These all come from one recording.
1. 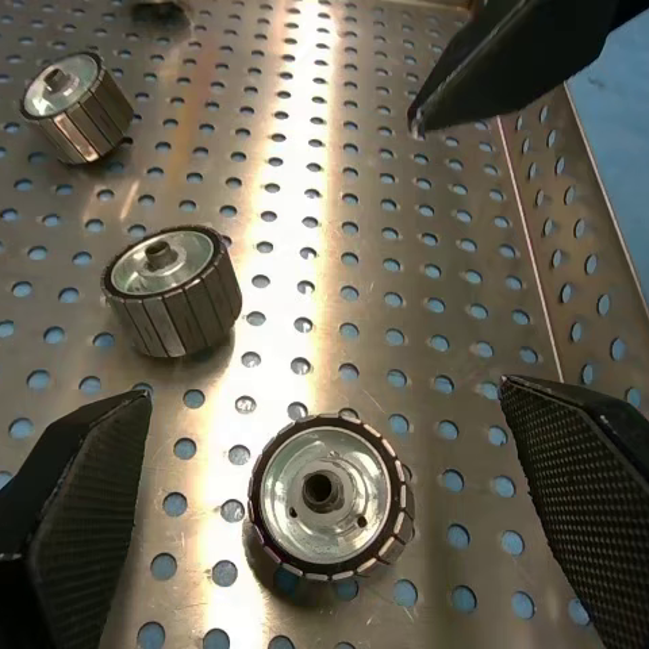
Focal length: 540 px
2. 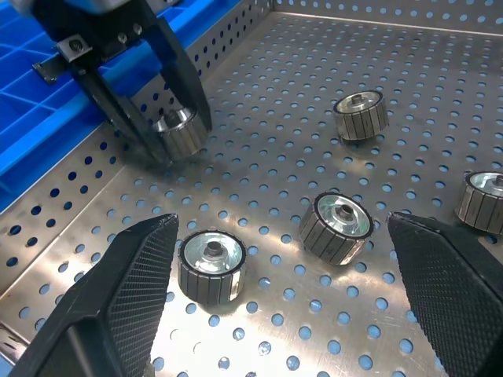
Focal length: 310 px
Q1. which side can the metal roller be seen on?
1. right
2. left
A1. 1. right

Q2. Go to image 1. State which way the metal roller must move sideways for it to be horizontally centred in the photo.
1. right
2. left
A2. 1. right

